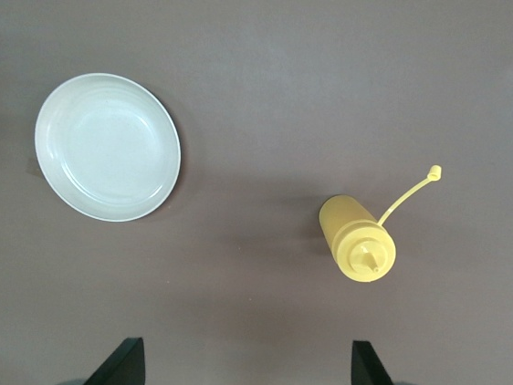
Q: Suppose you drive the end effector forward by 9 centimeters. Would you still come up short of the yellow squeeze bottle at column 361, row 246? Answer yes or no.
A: yes
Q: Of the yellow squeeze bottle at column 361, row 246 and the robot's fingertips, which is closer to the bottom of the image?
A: the robot's fingertips
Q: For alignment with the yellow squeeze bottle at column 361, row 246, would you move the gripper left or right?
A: right
